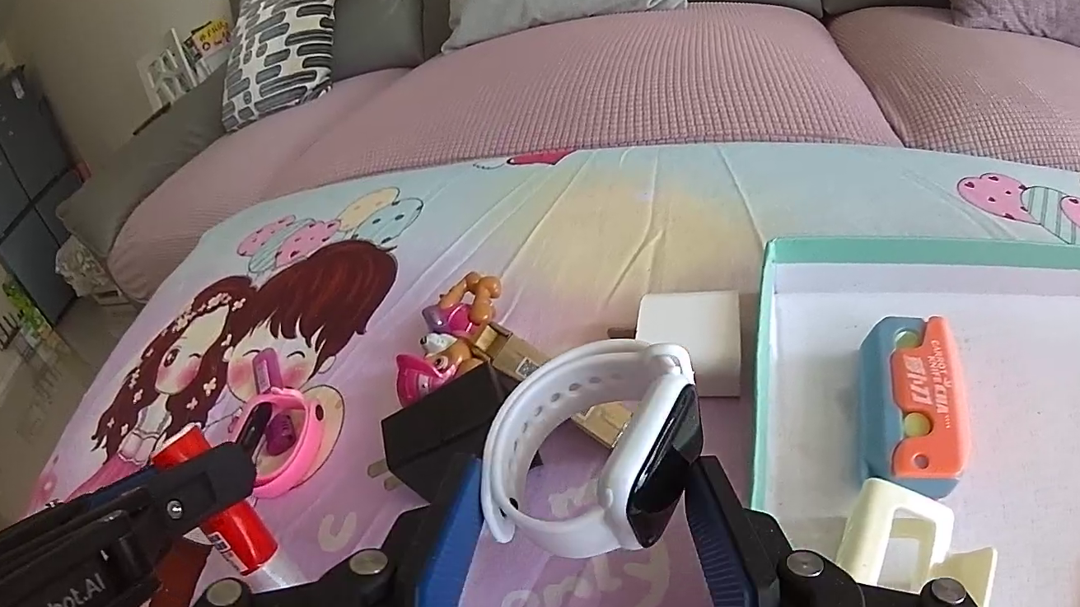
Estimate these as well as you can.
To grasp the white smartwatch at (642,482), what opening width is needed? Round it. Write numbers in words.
five centimetres
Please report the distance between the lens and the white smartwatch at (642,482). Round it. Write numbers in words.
ten centimetres
